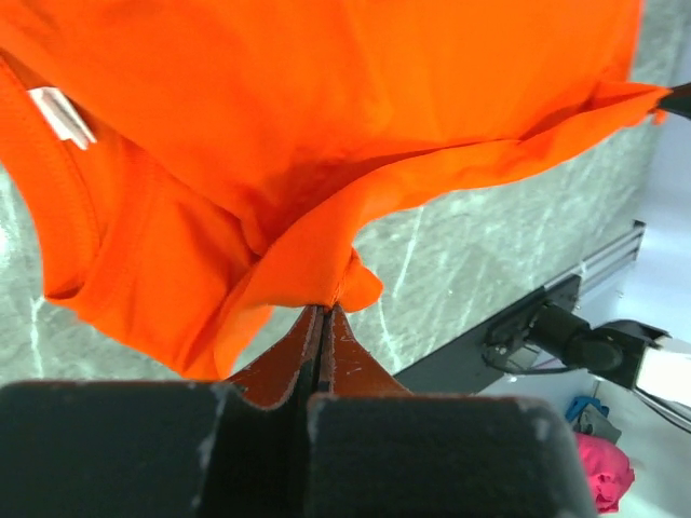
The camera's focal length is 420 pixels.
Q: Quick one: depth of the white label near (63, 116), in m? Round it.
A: 0.20 metres.
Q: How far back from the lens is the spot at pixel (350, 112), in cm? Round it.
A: 29 centimetres.
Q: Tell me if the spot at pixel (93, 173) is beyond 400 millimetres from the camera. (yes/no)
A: No.
